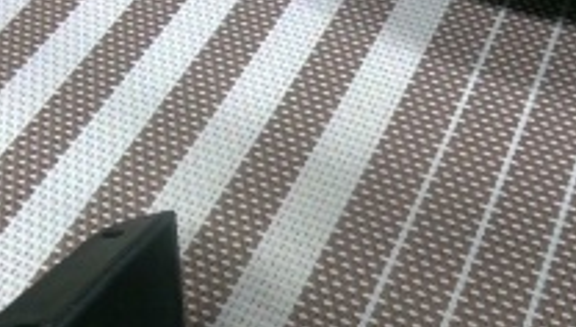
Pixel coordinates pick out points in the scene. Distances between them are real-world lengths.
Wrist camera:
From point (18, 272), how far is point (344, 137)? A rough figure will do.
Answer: 7 centimetres
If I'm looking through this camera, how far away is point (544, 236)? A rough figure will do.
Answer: 10 centimetres
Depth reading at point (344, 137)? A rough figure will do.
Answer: 12 centimetres
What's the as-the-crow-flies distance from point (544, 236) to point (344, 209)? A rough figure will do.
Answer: 4 centimetres
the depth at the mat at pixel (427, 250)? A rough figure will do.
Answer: 11 centimetres
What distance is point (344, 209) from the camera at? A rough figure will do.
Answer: 11 centimetres
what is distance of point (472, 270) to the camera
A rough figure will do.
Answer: 10 centimetres
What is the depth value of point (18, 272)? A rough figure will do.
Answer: 11 centimetres
